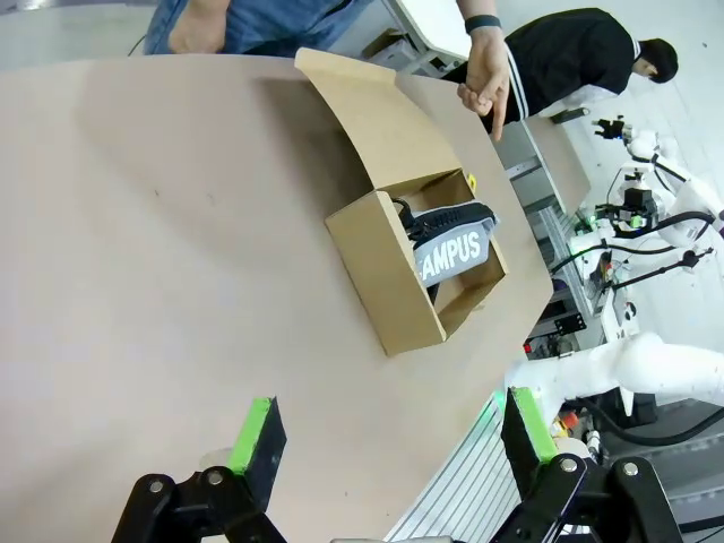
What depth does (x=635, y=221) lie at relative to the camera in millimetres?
776

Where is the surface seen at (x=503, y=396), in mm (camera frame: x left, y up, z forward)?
(-341, -286, 922)

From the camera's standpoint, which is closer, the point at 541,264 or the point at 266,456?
the point at 266,456

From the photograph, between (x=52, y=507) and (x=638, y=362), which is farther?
(x=638, y=362)

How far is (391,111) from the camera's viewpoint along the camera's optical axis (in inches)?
20.74

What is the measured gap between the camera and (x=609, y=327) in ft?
6.035

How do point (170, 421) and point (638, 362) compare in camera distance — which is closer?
point (170, 421)

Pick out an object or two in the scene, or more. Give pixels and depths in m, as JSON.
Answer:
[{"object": "pouch", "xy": [453, 248], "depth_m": 0.523}, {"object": "box", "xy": [385, 283], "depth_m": 0.458}]

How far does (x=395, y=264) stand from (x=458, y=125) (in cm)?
56.3

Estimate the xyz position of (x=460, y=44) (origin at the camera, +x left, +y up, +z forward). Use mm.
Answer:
(-315, 743, 1141)

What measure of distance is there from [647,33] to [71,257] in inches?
140.69

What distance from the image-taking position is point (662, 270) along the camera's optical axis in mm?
1870

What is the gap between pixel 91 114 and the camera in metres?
0.305

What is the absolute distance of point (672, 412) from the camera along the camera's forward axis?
2.717 metres

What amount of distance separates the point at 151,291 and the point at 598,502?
33.6 centimetres

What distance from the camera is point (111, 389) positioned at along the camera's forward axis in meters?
0.267

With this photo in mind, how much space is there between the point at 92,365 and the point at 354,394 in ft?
0.894

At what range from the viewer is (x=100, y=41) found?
3.903ft
